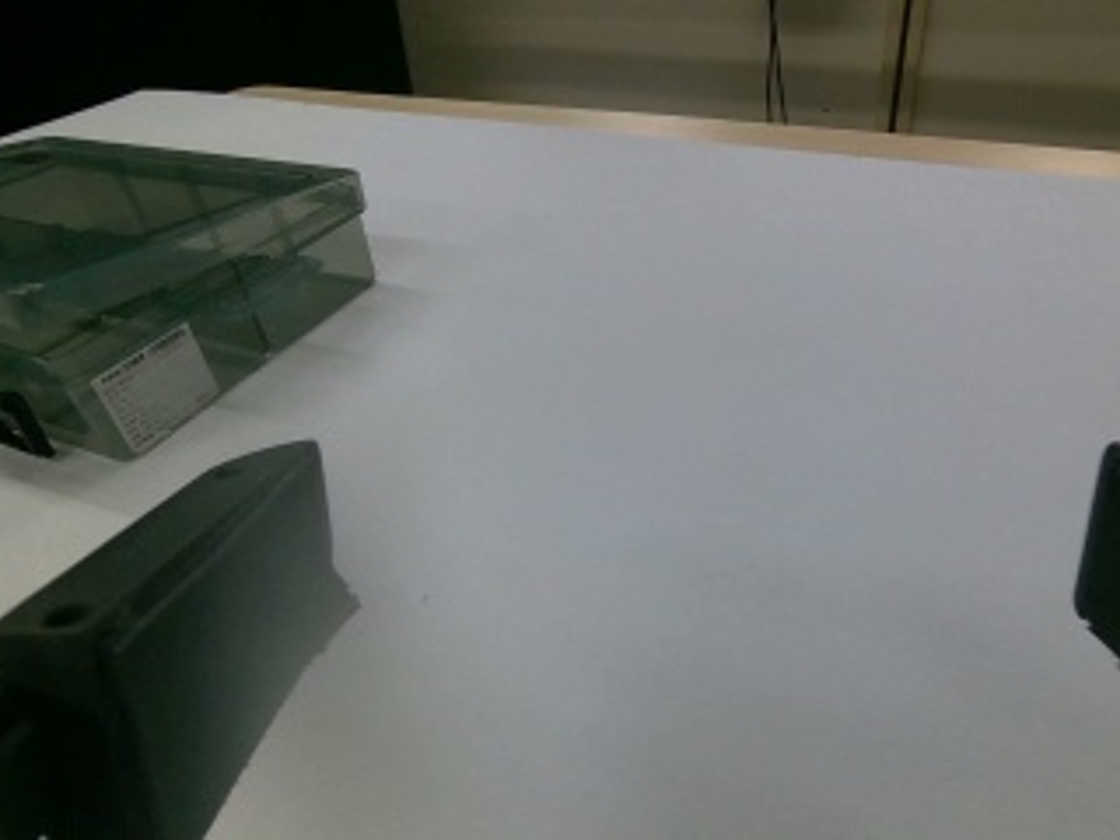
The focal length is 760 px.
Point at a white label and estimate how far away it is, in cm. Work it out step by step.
Position in the image: (152, 400)
Edge pixels: (114, 418), (206, 360)
Span in pixels = √((206 − 114)² + (418 − 360)²) = 109 px
Actual span ≈ 3.3 cm
Distance = focal length × actual span / span in pixels = 760 × 3.3 / 109 = 23.0 cm
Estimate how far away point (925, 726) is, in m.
0.155
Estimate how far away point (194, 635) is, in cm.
6.4
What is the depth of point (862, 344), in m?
0.262
